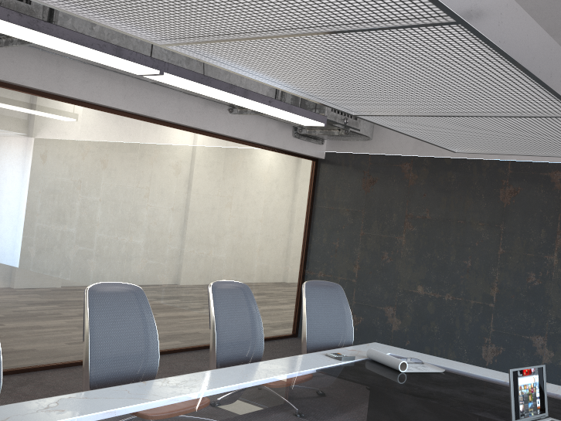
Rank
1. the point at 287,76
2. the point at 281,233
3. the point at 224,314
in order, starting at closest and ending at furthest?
1. the point at 287,76
2. the point at 224,314
3. the point at 281,233

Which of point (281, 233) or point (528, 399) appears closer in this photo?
point (528, 399)

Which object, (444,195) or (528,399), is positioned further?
(444,195)

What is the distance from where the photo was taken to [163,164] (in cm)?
707

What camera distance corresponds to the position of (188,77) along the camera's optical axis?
15.2 ft

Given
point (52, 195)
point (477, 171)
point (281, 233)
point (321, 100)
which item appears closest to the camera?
point (321, 100)

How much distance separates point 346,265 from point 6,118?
189 inches

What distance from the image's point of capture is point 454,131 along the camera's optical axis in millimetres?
4542

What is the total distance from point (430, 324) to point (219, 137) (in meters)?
3.34

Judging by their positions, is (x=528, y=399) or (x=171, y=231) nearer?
(x=528, y=399)

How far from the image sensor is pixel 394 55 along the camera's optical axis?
269 centimetres

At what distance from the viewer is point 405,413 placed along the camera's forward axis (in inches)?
132

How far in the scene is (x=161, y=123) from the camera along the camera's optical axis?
695 cm

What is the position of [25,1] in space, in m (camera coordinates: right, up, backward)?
(-1.55, 1.27, -4.12)

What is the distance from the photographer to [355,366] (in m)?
4.30

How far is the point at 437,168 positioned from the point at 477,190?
57cm

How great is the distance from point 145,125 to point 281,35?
4.53m

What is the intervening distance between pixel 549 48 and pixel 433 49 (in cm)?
60

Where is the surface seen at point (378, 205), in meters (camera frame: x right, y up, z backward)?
(1.24, 0.07, -8.73)

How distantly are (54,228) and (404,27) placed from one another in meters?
4.61

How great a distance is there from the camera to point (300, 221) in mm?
9159

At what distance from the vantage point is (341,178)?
29.8 ft

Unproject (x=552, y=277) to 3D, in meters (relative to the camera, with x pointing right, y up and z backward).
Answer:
(2.93, -0.72, -7.43)
